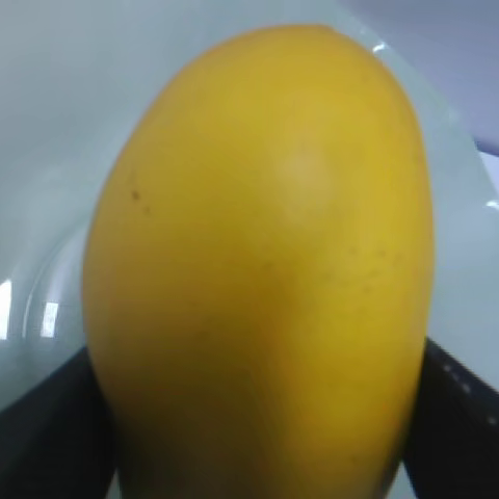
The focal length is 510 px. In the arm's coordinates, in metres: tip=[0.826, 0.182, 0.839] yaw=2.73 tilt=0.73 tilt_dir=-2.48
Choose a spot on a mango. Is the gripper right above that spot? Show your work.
Mango: at (260, 270)
Going straight down, the gripper lands at: (259, 365)
Gap right in the picture ≈ -0.022 m
Gap up in the picture ≈ 0.012 m
Picture right, in the arm's axes = (cos(yaw), sin(yaw)) = (cos(2.73), sin(2.73)) = (-0.916, 0.400)
Picture up, in the arm's axes = (-sin(yaw), cos(yaw)) = (-0.400, -0.916)
Move = gap right * picture right + gap up * picture up = -0.022 * (-0.916, 0.400) + 0.012 * (-0.400, -0.916) = (0.015, -0.020) m
Goal = tip + move = (0.826, 0.182) + (0.015, -0.020) = (0.841, 0.162) m
Length of the move = sqrt(0.015^2 + (-0.020)^2) = 0.025 m
Lined up (within 0.02 m)? 0.025 >= 0.02, so no
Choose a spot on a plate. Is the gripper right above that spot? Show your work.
Plate: at (0, 155)
Going straight down, the gripper lands at: (259, 365)
Gap right in the picture ≈ -0.064 m
Gap up in the picture ≈ 0.062 m
Picture right, in the arm's axes = (cos(yaw), sin(yaw)) = (cos(2.73), sin(2.73)) = (-0.916, 0.400)
Picture up, in the arm's axes = (-sin(yaw), cos(yaw)) = (-0.400, -0.916)
Move = gap right * picture right + gap up * picture up = -0.064 * (-0.916, 0.400) + 0.062 * (-0.400, -0.916) = (0.034, -0.082) m
Goal = tip + move = (0.826, 0.182) + (0.034, -0.082) = (0.860, 0.100) m
Length of the move = sqrt(0.034^2 + (-0.082)^2) = 0.089 m
Lined up (within 0.02 m)? 0.089 >= 0.02, so no
